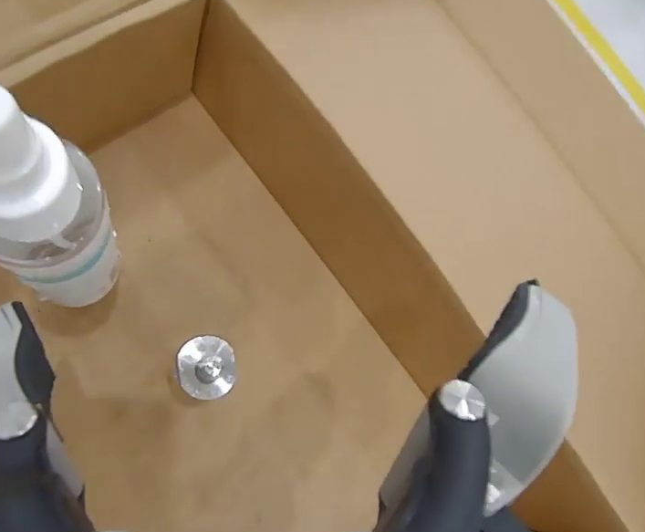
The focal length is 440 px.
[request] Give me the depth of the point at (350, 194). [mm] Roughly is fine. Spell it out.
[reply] two hundred four millimetres
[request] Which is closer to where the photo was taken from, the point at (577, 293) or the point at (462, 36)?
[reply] the point at (577, 293)
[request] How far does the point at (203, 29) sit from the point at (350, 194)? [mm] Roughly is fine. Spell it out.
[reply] one hundred five millimetres
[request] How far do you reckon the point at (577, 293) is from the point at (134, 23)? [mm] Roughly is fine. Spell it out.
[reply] two hundred sixty-five millimetres
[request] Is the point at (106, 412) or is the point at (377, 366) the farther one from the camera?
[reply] the point at (377, 366)
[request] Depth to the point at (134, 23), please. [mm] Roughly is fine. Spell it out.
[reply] one hundred sixty-five millimetres
